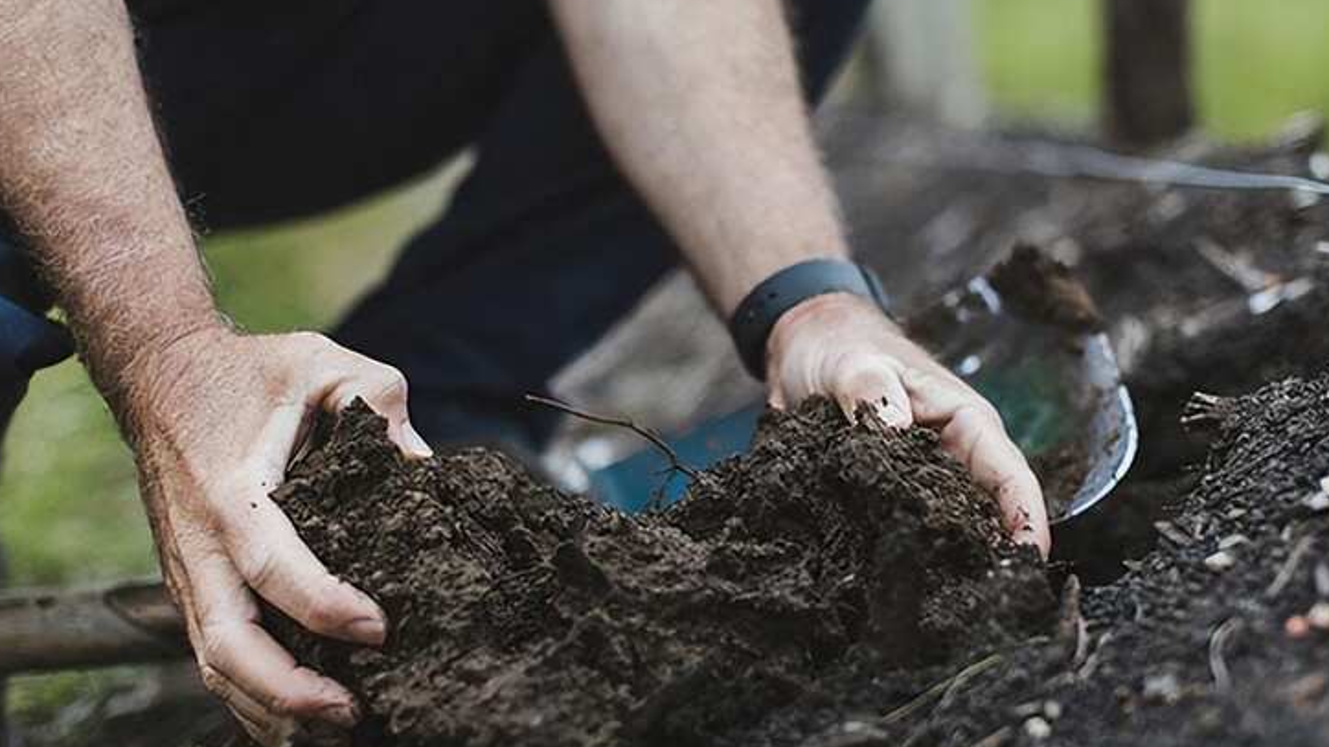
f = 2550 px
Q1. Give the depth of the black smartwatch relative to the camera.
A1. 112.1 cm

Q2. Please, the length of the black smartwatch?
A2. 6.7 cm

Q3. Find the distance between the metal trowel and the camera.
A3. 123.8 cm

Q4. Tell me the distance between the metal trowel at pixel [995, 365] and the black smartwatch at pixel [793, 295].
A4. 16.0 cm

